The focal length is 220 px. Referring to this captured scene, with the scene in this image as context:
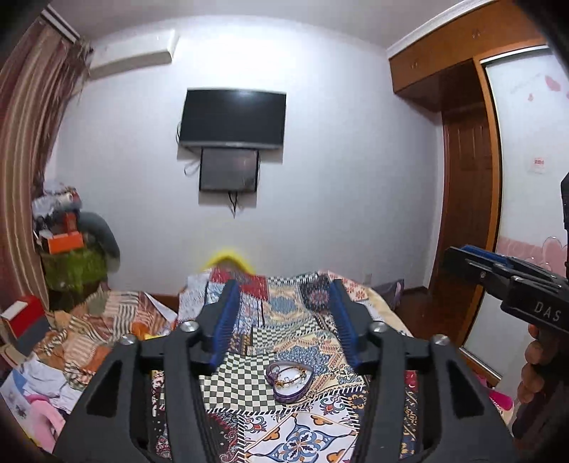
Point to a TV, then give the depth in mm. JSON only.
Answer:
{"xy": [233, 119], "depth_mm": 1326}

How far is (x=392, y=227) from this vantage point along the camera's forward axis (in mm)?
1827

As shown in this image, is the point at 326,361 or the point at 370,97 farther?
the point at 370,97

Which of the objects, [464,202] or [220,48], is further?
[464,202]

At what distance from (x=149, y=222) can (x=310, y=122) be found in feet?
4.620

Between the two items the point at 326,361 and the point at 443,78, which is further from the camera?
the point at 443,78

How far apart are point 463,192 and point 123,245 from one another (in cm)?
299.4

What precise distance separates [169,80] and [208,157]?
771 mm

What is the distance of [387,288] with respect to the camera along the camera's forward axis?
167.0 centimetres

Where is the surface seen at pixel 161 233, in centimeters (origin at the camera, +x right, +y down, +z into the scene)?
(-90.2, 2.9, 141.4)

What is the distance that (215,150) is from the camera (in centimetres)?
134.1

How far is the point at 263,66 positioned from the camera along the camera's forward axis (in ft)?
4.426

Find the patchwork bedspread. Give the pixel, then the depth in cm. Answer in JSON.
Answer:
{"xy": [285, 321], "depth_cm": 70.7}

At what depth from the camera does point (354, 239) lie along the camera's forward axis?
1757mm

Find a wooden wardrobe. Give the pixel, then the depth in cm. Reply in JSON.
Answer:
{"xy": [466, 214], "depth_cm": 152.4}

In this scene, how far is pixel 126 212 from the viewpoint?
131.9cm

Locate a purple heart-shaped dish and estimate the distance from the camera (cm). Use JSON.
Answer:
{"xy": [289, 382], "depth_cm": 36.7}

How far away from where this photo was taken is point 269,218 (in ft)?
5.166

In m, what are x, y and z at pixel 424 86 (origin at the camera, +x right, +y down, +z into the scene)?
(1.209, -1.239, 1.293)

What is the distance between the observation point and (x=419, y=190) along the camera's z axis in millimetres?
1837

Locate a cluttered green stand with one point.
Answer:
(71, 264)

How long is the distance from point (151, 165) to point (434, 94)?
8.111 feet
